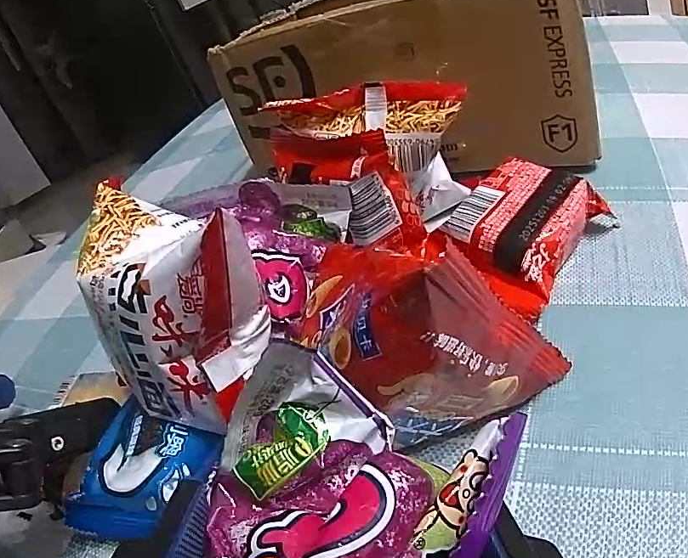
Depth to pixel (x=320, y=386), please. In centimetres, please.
Somewhere near 10.1 centimetres.
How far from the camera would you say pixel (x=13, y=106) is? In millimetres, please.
Close to 2353 millimetres.
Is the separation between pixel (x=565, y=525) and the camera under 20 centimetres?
Yes.
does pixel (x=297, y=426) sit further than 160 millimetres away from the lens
No.
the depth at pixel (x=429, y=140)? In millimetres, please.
The camera is 196 millimetres from pixel (x=429, y=140).
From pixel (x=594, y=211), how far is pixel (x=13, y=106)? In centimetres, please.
They're about 303.1 centimetres apart.
